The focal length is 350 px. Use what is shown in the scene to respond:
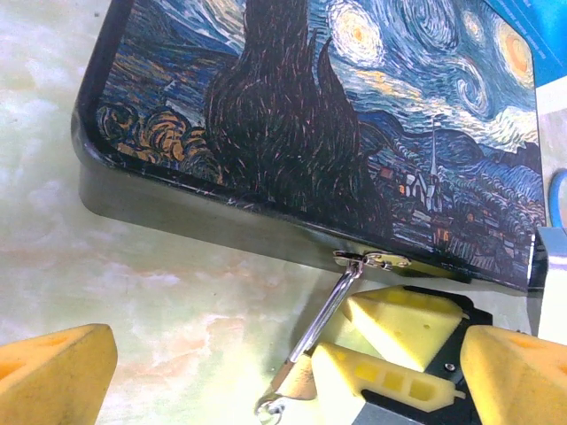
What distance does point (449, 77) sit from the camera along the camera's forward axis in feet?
0.600

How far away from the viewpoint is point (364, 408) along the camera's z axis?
0.138 meters

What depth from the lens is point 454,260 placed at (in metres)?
0.157

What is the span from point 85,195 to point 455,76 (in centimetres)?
19.4

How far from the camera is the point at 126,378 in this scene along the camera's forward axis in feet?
0.518

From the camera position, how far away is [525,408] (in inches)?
2.82

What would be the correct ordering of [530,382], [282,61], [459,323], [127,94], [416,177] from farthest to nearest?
[459,323]
[416,177]
[282,61]
[127,94]
[530,382]

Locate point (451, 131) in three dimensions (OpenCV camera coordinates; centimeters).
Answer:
(8.5, -4.1, 17.5)

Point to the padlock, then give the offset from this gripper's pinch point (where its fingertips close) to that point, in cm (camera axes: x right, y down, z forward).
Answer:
(306, 376), offset (1.1, 5.8, 8.9)

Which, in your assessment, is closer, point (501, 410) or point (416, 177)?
point (501, 410)

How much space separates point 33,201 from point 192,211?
0.083 metres

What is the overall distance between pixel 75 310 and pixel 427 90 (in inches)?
7.62

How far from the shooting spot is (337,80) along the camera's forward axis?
0.458 ft

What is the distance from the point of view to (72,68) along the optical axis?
0.169 meters

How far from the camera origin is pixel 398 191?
14.7 cm

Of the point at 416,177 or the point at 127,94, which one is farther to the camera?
the point at 416,177

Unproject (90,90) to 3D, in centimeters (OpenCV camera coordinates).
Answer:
(-5.2, -3.3, 9.3)

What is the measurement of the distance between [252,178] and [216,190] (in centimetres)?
1.3
